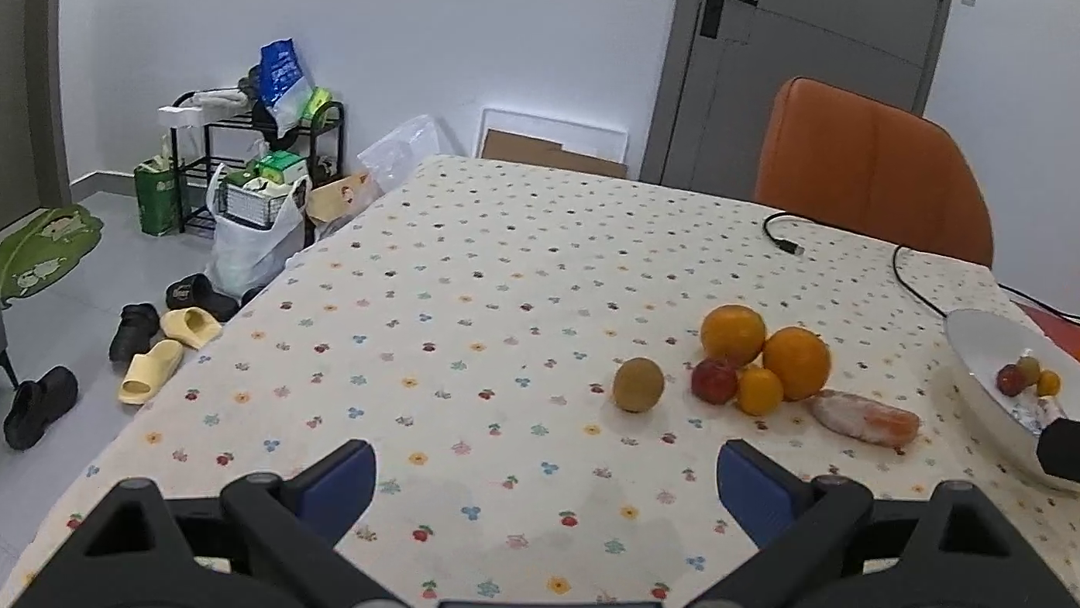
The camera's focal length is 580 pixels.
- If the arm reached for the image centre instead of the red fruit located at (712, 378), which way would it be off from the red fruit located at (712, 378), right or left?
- Left.
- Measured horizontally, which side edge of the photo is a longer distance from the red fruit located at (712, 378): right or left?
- Left.
